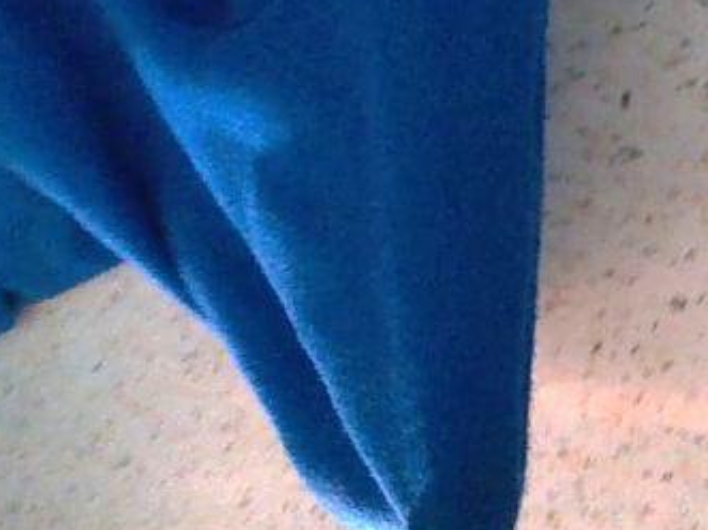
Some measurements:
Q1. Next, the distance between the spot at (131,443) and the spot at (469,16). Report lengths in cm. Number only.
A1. 18.8

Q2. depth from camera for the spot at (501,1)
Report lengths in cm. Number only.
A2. 16.9

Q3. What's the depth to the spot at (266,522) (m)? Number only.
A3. 0.270

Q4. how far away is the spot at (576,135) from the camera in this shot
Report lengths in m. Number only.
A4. 0.184

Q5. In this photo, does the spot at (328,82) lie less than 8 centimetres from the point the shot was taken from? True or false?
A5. false

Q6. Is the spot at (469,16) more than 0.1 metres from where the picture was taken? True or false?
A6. true

